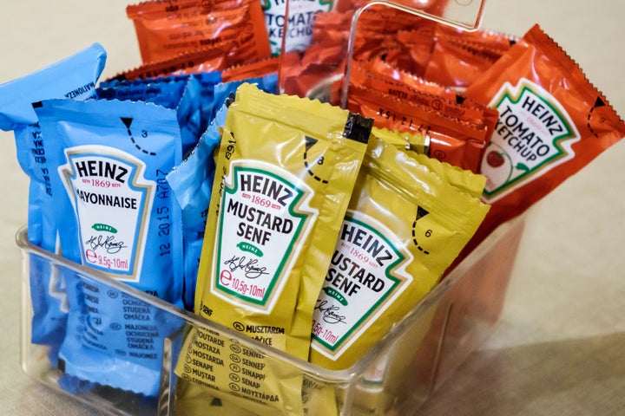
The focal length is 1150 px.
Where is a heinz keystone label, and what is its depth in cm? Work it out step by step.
Position in the image: (259, 232)
Edges: (246, 302), (272, 166)
Size in the image = sqrt((272 - 246)^2 + (302 - 166)^2) = 138 px
Actual size: about 4.4 cm
Distance from the camera = focal length * actual size / size in the image = 1150 * 4.4 / 138 = 36.7 cm
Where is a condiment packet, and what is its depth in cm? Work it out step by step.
Position in the image: (116, 232)
Edges: (108, 102), (124, 388)
Size in the image = sqrt((124 - 108)^2 + (388 - 102)^2) = 286 px
Actual size: about 9.6 cm
Distance from the camera = focal length * actual size / size in the image = 1150 * 9.6 / 286 = 38.6 cm
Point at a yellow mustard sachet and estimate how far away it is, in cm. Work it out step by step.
Position in the image: (388, 252)
Edges: (325, 367), (437, 167)
Size in the image = sqrt((437 - 325)^2 + (367 - 167)^2) = 229 px
Actual size: about 7.4 cm
Distance from the camera = focal length * actual size / size in the image = 1150 * 7.4 / 229 = 37.2 cm
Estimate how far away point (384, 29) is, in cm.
48.7
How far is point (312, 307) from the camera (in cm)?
37.0
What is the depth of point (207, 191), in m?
0.385
